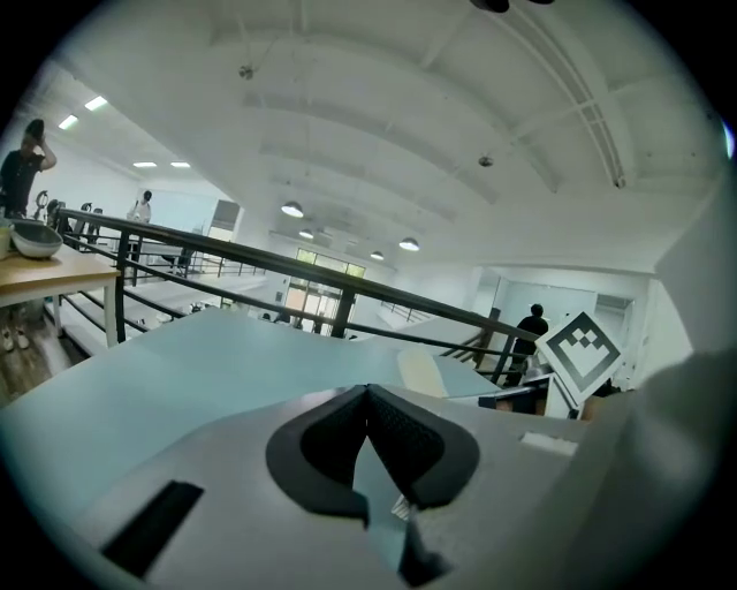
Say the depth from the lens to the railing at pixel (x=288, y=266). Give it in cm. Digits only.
70.5
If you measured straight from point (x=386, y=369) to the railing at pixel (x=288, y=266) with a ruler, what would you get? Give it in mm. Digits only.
573
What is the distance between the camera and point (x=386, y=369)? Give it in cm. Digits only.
58.1
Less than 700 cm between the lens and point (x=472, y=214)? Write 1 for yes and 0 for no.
1
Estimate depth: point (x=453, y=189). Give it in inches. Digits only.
134.3
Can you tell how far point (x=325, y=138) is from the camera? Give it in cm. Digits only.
289.2
